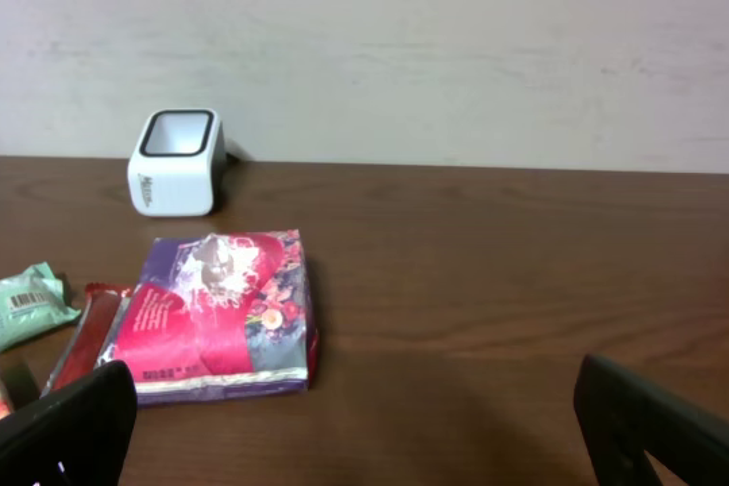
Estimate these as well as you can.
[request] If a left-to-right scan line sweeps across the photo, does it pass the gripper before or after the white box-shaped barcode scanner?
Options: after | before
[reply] after
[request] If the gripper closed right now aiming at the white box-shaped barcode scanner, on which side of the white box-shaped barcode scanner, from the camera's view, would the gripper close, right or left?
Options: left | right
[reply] right
